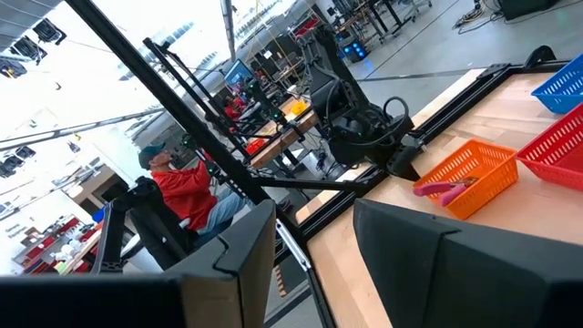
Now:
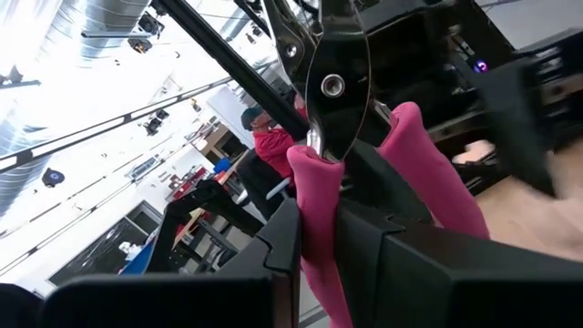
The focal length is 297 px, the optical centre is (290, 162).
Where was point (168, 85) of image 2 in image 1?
[42, 118]
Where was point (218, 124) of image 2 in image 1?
[100, 167]
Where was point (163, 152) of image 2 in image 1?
[19, 199]
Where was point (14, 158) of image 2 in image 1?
out of view
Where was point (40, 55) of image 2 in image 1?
out of view
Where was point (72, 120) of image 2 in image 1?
out of view
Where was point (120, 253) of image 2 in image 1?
out of view
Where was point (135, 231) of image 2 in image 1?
out of view
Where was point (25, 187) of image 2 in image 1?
out of view
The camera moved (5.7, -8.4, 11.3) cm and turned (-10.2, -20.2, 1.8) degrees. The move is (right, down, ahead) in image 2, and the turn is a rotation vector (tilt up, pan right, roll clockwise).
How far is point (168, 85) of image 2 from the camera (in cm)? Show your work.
In image 1: (42, 118)
Lens distortion: small
With the camera's turn undone = (42, 118) rotated by (10.2, 20.2, -1.8) degrees = (177, 81)
Disparity in x = 177 - 168 = 9 px, too small to triangulate
Depth by eye ~ 470.0 cm
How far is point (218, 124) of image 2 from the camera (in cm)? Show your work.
In image 1: (100, 167)
Lens distortion: small
With the camera's turn undone = (100, 167) rotated by (10.2, 20.2, -1.8) degrees = (223, 120)
Disparity in x = 223 - 218 = 5 px, too small to triangulate
Depth by eye ~ 523.7 cm
